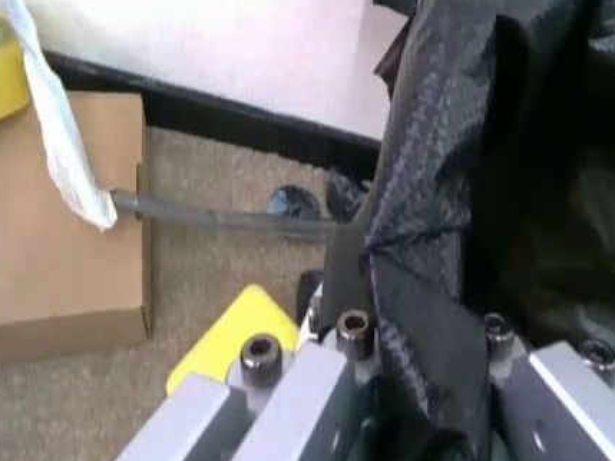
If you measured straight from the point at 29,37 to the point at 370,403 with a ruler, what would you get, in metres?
It's about 0.456 m.
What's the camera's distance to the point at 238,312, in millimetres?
Roughly 456 mm from the viewpoint.
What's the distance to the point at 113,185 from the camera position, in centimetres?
Its depth is about 44.2 cm.
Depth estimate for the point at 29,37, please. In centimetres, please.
Close to 43.4 cm.
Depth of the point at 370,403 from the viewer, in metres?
It's roughly 0.092 m from the lens.
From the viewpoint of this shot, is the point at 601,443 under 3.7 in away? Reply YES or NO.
YES.
